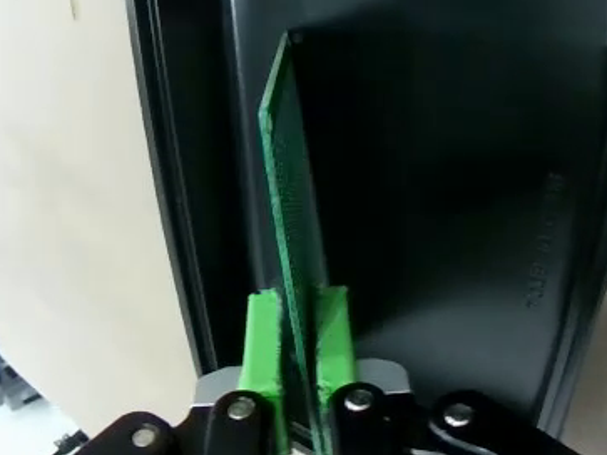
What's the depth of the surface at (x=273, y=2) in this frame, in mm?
approximately 161mm
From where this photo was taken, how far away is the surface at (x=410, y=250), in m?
approximately 0.174m
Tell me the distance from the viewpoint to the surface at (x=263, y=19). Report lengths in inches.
approximately 6.5in
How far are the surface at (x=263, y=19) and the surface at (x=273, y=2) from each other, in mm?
approximately 7mm
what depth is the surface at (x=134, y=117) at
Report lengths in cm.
approximately 23.2cm
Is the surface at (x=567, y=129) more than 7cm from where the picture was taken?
yes
